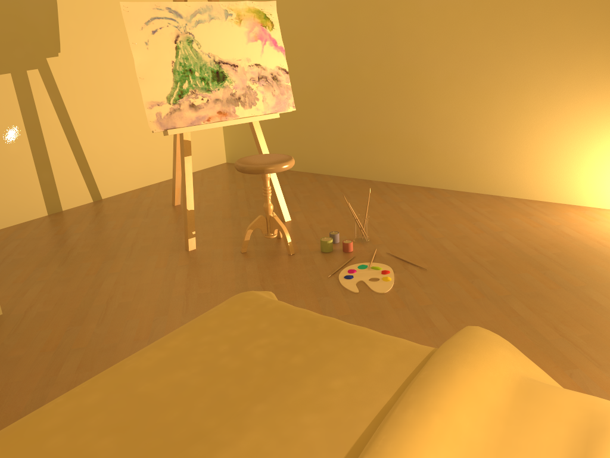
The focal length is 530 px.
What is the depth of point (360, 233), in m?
3.20
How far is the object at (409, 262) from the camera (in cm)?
294.2
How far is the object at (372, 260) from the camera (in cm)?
298.9
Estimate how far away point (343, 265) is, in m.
2.92
